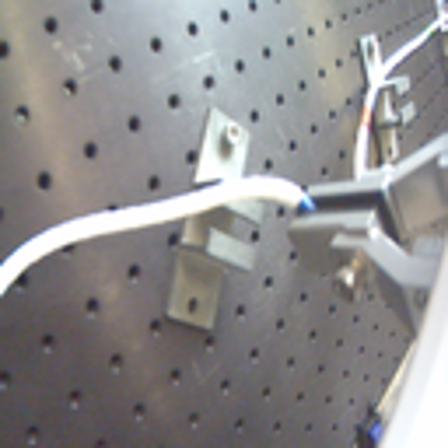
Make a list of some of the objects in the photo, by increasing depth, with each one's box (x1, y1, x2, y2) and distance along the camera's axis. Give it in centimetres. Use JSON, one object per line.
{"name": "silver metal bracket", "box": [168, 108, 262, 329], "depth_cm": 16.5}
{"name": "metal screw", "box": [224, 122, 242, 150], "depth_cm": 19.5}
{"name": "silver metal bracket", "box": [360, 35, 416, 164], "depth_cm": 28.9}
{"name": "white cable", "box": [354, 14, 448, 178], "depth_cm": 34.9}

